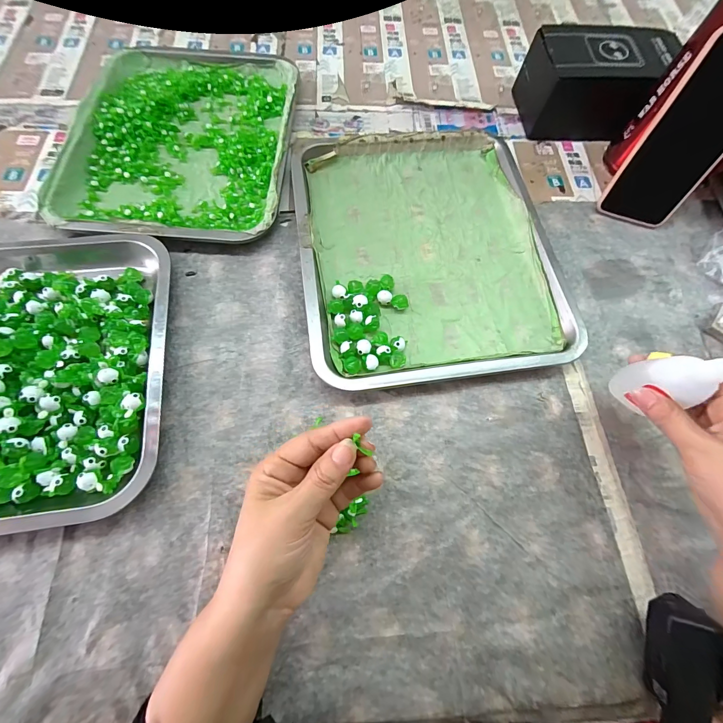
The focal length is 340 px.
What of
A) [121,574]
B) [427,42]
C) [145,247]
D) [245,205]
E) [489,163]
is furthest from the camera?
[427,42]

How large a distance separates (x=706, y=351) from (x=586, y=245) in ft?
0.52

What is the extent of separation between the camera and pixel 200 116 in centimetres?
42.9

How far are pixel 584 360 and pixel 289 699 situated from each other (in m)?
0.37

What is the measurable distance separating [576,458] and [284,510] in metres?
0.26

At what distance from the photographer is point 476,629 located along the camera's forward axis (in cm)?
25.0

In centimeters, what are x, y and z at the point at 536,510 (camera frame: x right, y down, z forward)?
(14.5, 12.3, 28.3)

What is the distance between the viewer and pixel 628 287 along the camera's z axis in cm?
37.0

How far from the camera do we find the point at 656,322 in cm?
35.5

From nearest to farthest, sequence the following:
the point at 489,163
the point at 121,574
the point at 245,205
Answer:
the point at 121,574 < the point at 245,205 < the point at 489,163

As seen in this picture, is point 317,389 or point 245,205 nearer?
point 317,389

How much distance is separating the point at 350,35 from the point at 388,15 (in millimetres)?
79

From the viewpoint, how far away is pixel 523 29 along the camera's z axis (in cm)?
53.4

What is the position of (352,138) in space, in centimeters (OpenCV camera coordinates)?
(-1.1, -26.3, 40.3)

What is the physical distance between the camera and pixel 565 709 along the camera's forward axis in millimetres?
237

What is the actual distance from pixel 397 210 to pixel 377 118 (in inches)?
6.28

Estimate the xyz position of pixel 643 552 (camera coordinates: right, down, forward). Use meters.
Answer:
(0.227, 0.154, 0.275)

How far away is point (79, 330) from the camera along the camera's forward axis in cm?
30.9

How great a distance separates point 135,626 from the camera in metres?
0.24

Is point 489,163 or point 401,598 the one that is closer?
point 401,598

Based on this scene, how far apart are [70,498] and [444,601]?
29.9cm

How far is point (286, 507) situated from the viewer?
0.631 ft

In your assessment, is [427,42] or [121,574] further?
[427,42]
